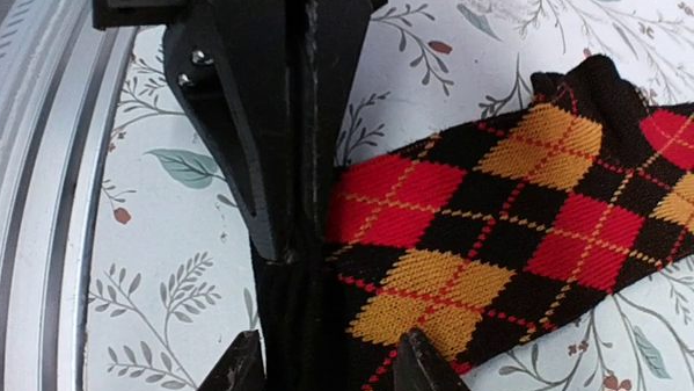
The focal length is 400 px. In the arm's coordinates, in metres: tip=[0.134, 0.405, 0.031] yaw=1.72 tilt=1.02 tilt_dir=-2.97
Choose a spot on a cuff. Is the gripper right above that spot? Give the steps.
Cuff: at (301, 333)
Going straight down, the gripper lands at: (331, 347)
Gap right in the image ≈ -0.008 m
Gap up in the image ≈ 0.004 m
Image right, in the arm's axes = (cos(yaw), sin(yaw)) = (cos(1.72), sin(1.72)) = (-0.149, 0.989)
Image up, in the arm's axes = (-sin(yaw), cos(yaw)) = (-0.989, -0.149)
Move = gap right * image right + gap up * image up = -0.008 * (-0.149, 0.989) + 0.004 * (-0.989, -0.149) = (-0.003, -0.009) m
New position = tip + move = (0.134, 0.405) + (-0.003, -0.009) = (0.131, 0.396) m
Length of the move = sqrt((-0.003)^2 + (-0.009)^2) = 0.009 m
Lined up (within 0.02 m)? 0.009 < 0.02, so yes
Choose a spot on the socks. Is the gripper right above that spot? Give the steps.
Socks: at (509, 217)
Going straight down, the gripper lands at: (331, 347)
Gap right in the image ≈ 0.059 m
Gap up in the image ≈ 0.038 m
Image right, in the arm's axes = (cos(yaw), sin(yaw)) = (cos(1.72), sin(1.72)) = (-0.149, 0.989)
Image up, in the arm's axes = (-sin(yaw), cos(yaw)) = (-0.989, -0.149)
Move = gap right * image right + gap up * image up = 0.059 * (-0.149, 0.989) + 0.038 * (-0.989, -0.149) = (-0.046, 0.053) m
New position = tip + move = (0.134, 0.405) + (-0.046, 0.053) = (0.088, 0.458) m
Length of the move = sqrt((-0.046)^2 + 0.053^2) = 0.070 m
Lined up (within 0.02 m)? 0.070 >= 0.02, so no
